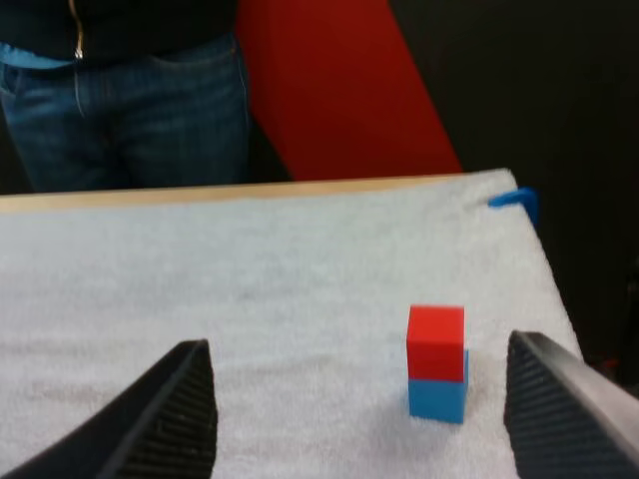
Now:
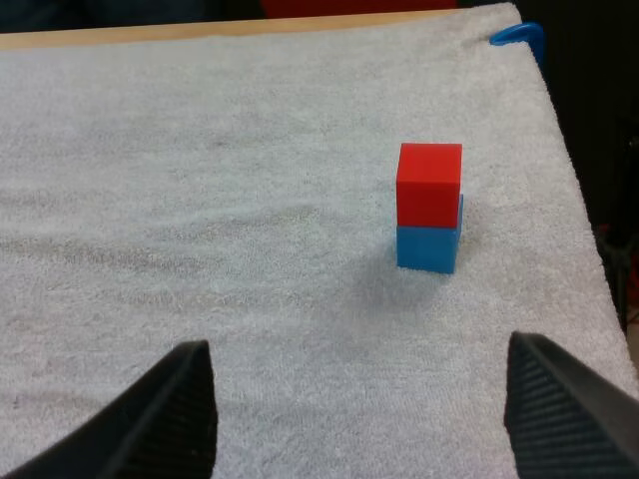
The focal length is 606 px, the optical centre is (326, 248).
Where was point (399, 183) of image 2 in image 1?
[409, 341]
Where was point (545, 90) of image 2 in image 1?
[541, 249]
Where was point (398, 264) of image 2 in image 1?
[411, 414]
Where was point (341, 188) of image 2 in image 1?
[357, 339]
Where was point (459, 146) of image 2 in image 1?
[461, 308]
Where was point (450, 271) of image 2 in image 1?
[460, 422]
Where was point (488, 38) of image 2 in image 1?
[487, 202]
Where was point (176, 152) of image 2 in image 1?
[207, 304]
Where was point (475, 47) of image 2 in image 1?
[475, 210]
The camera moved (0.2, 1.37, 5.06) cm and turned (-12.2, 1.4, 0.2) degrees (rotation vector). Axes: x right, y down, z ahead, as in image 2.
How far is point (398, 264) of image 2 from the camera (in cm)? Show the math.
Same point in image 1: (411, 414)
Lens distortion: small
Corrected for the turn = (411, 414) rotated by (12.2, -1.4, -0.2) degrees = (394, 280)
Parallax in y = 280 - 264 = 16 px
Pixels from centre = 280 - 248 = 32 px
Depth = (focal length * move down - pixels from centre * move ahead) / parallax = (606 * 1.37 - 32 * 5.06) / 16 = (830.22 - 161.92) / 16 = 668.3 / 16 = 41.8 cm
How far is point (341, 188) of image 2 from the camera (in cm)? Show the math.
Same point in image 1: (357, 339)
Lens distortion: small
Corrected for the turn = (357, 339) rotated by (12.2, -1.4, -0.2) degrees = (342, 209)
Parallax in y = 209 - 188 = 21 px
Pixels from centre = 209 - 248 = -39 px
Depth = (focal length * move down - pixels from centre * move ahead) / parallax = (606 * 1.37 - (-39) * 5.06) / 21 = (830.22 - (-197.34)) / 21 = 1027.56 / 21 = 48.9 cm
